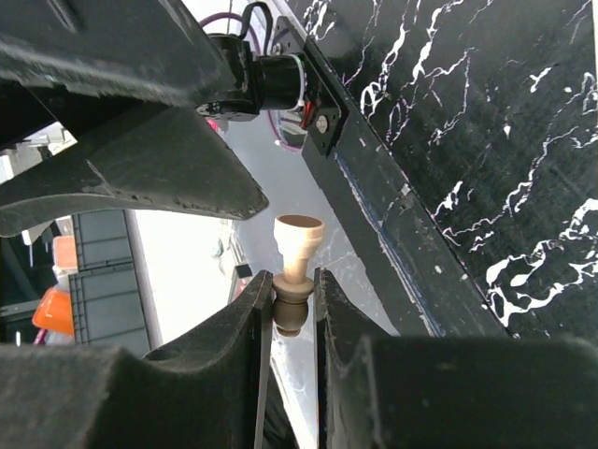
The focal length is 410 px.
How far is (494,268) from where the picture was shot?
0.922ft

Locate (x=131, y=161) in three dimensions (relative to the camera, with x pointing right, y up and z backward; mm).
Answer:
(-69, 26, -169)

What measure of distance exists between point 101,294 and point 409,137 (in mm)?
2227

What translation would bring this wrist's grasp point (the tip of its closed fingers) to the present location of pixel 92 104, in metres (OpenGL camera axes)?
(-0.083, 0.069, -0.021)

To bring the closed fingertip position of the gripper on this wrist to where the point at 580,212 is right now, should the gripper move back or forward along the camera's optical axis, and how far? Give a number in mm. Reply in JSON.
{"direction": "forward", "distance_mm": 72}

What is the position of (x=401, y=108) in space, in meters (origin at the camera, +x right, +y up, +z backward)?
(0.088, 0.100, -0.346)

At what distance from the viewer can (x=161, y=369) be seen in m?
0.043

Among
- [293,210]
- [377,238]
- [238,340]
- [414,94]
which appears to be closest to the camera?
[238,340]

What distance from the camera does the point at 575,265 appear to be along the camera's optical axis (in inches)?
8.99

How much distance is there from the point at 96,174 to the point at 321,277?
0.340 ft

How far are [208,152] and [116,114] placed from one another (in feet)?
0.155

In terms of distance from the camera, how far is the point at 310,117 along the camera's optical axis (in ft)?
1.600

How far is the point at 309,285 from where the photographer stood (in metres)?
0.138

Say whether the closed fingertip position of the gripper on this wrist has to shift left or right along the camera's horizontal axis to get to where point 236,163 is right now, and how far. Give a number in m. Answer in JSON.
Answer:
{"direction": "left", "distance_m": 0.023}

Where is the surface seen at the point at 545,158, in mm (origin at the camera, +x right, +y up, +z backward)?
(147, 39, -235)

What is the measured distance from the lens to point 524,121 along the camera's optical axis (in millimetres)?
244

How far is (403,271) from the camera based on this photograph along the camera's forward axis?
37.9cm

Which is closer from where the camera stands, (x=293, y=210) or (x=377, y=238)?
(x=377, y=238)

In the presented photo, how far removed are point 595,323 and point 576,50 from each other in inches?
5.98

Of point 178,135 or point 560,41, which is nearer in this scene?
point 178,135

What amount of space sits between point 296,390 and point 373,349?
711mm

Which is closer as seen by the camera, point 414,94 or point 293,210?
point 414,94

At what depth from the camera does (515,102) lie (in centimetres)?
24.8

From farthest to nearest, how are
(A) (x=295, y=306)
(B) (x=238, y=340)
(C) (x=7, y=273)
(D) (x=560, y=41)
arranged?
(C) (x=7, y=273) > (D) (x=560, y=41) > (A) (x=295, y=306) > (B) (x=238, y=340)

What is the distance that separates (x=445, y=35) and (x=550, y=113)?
104 mm

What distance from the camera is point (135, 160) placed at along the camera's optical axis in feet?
0.554

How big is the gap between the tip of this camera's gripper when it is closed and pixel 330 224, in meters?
0.349
